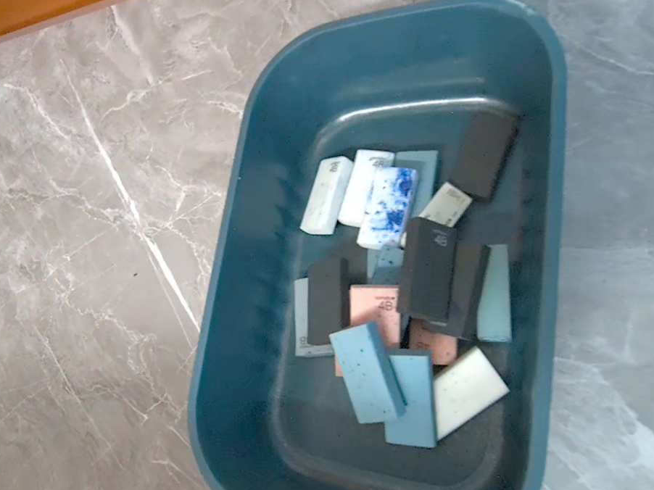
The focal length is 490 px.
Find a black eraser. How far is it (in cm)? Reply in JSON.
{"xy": [490, 133], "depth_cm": 27.0}
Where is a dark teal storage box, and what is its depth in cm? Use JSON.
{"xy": [383, 79], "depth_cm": 29.3}
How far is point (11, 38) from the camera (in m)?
0.545
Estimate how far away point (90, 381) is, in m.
0.374
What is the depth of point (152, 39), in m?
0.436
